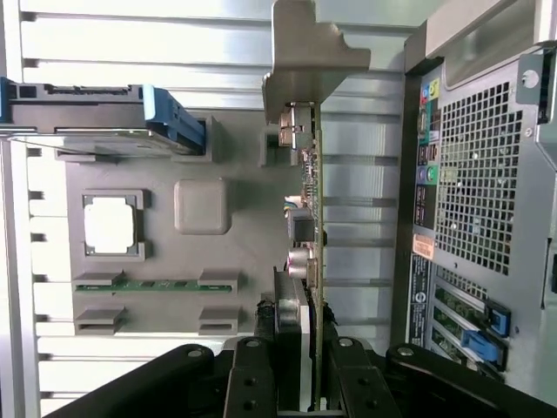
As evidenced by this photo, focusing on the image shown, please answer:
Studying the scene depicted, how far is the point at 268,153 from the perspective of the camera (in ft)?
0.94

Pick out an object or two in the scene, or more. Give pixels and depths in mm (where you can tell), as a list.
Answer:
- gpu (314, 252)
- fixture (234, 252): 325 mm

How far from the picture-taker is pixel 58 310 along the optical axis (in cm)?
33.1

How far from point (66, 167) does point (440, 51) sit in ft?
1.08

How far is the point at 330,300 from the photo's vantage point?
33.8 cm

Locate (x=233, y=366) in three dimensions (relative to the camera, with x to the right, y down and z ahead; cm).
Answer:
(-1.2, 4.1, 9.2)

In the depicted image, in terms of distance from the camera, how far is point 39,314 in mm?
332

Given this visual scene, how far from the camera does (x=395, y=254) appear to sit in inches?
12.57

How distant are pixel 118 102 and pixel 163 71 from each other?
169 mm

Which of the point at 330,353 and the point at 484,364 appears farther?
the point at 484,364

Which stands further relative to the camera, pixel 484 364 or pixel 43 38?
pixel 43 38

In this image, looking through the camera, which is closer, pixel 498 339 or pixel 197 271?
pixel 498 339

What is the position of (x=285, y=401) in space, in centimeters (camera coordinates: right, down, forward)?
(0.3, 6.5, 11.8)

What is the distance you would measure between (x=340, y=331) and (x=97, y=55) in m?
0.35

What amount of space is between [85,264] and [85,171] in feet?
0.28

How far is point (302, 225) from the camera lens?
0.13m

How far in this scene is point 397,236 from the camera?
1.039 ft

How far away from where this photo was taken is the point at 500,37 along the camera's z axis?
20.2cm
